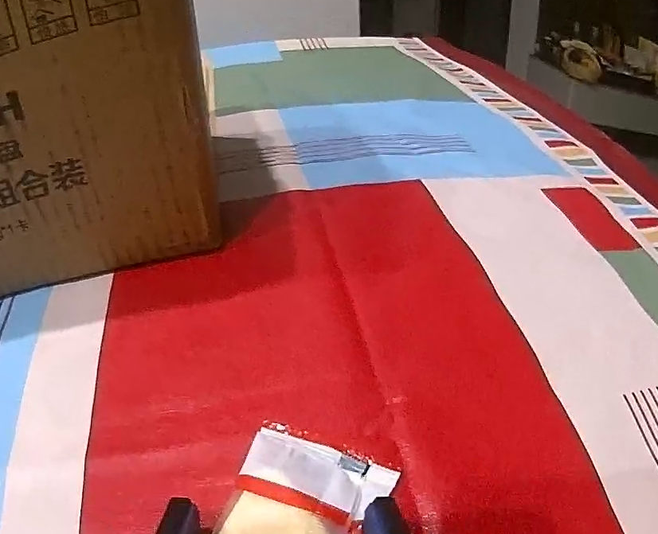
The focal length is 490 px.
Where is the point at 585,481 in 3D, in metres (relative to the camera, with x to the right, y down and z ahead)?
(0.081, 0.061, 0.126)

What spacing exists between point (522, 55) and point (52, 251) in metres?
2.650

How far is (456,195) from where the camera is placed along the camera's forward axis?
0.254 meters

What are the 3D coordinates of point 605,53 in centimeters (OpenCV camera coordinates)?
(132.3, -110.2, 195.0)

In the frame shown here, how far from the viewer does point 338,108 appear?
0.359 meters

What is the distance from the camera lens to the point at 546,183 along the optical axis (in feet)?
0.894

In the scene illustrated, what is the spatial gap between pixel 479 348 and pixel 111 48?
16.4cm

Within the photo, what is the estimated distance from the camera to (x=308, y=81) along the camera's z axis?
420 millimetres

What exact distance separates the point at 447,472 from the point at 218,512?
67mm

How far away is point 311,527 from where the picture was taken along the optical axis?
0.109 m

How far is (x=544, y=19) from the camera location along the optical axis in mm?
2048

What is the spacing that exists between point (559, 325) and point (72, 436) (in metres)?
0.183

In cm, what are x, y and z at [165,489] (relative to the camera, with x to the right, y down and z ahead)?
(-4.7, 6.3, 12.4)

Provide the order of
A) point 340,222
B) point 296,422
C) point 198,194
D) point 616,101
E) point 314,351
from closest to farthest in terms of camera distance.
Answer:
1. point 296,422
2. point 314,351
3. point 198,194
4. point 340,222
5. point 616,101

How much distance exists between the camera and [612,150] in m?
0.320

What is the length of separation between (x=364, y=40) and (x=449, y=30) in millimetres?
2910

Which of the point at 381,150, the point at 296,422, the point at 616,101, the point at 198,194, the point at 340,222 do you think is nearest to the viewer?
the point at 296,422

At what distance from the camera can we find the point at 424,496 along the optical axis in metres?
0.124

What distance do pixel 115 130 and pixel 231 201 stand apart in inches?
3.56

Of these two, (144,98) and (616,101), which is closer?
(144,98)

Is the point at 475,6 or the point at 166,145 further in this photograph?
the point at 475,6

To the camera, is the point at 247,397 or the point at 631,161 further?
the point at 631,161

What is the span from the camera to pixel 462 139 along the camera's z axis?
316 millimetres
